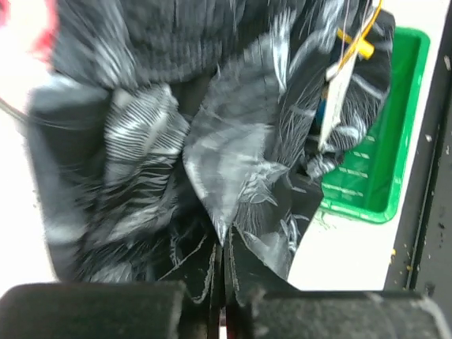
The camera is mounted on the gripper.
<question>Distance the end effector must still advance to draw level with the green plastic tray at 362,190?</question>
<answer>157 millimeters.</answer>
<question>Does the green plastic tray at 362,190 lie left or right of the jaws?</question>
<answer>My answer: right.</answer>
